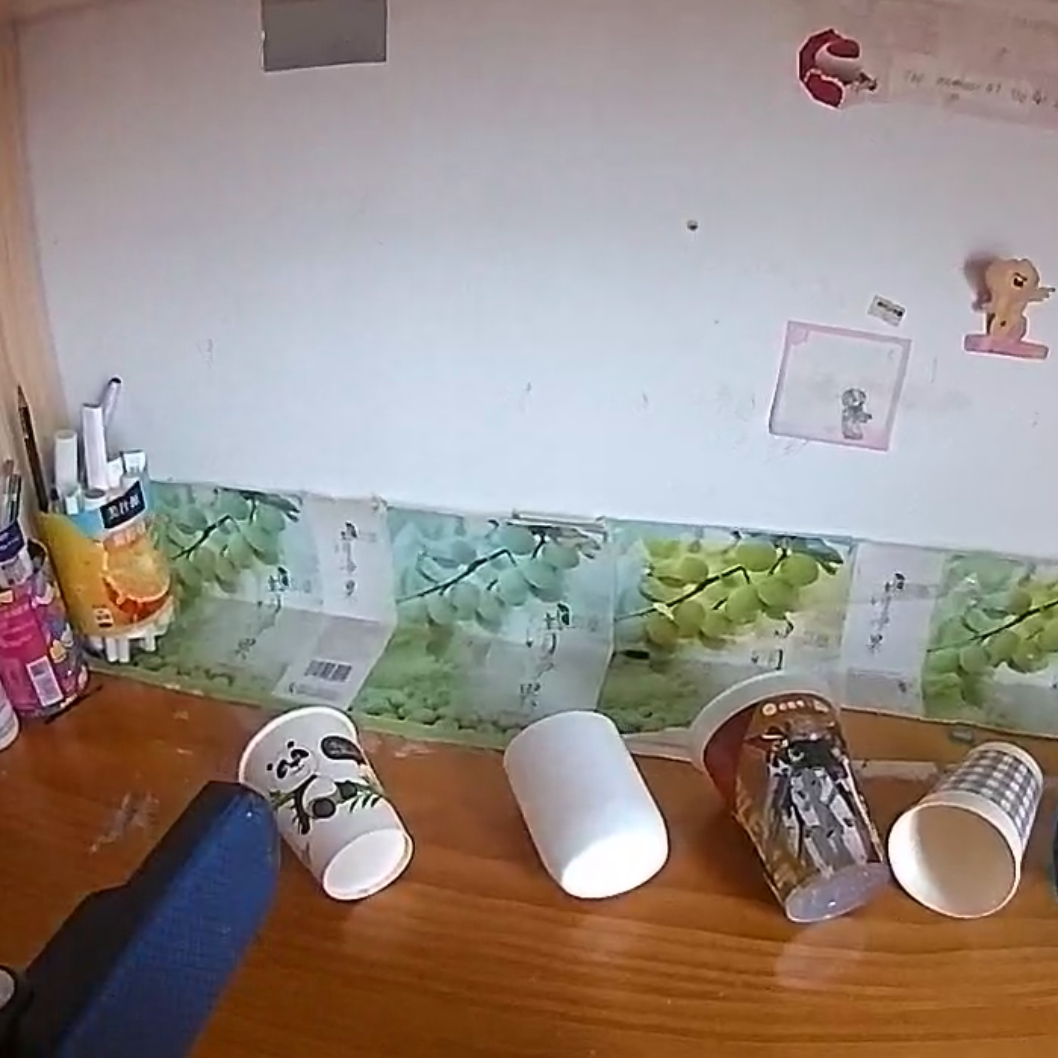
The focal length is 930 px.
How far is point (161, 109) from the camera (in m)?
0.486
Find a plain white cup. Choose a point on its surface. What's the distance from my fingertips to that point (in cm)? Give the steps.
Where the fingertips would meet: at (655, 764), depth ≈ 13.1 cm
Plain white cup: at (583, 824), depth ≈ 43.5 cm
Ahead = object depth - fingertip depth = 43.5 - 13.1 = 30.4 cm
Right of the fingertips ≈ -3.6 cm
Down from the fingertips ≈ 11.2 cm
Total distance = √(ahead² + right² + down²) = √(30.4² + (-3.6)² + 11.2²) = 32.6 cm
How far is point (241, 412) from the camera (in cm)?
58.4
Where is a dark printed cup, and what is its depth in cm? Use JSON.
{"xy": [802, 828], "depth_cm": 42.7}
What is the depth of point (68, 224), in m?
0.527
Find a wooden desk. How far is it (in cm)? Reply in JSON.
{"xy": [504, 1040], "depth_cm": 37.5}
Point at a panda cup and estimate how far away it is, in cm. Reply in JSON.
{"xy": [326, 801], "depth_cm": 42.6}
